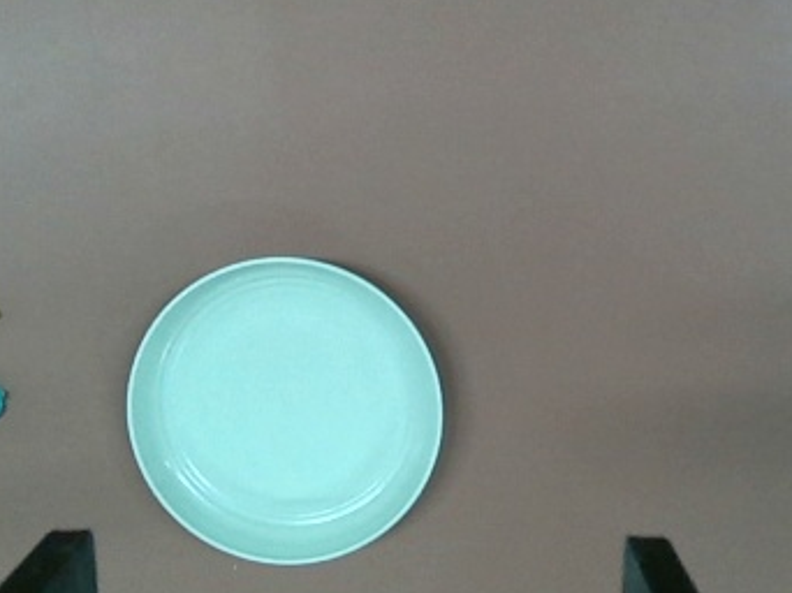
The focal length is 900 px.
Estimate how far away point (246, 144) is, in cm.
56.8
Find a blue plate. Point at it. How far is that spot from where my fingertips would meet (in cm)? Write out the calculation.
Where the fingertips would meet: at (368, 557), depth ~ 16.4 cm
Blue plate: at (286, 390), depth ~ 57.9 cm
Forward = object depth - fingertip depth = 57.9 - 16.4 = 41.5 cm
Right of the fingertips ~ -8.0 cm
Down from the fingertips ~ 4.3 cm
Total distance = sqrt(forward**2 + right**2 + down**2) = sqrt(41.5**2 + (-8.0)**2 + 4.3**2) = 42.5 cm
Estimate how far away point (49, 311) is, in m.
0.58
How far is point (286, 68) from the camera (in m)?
0.56
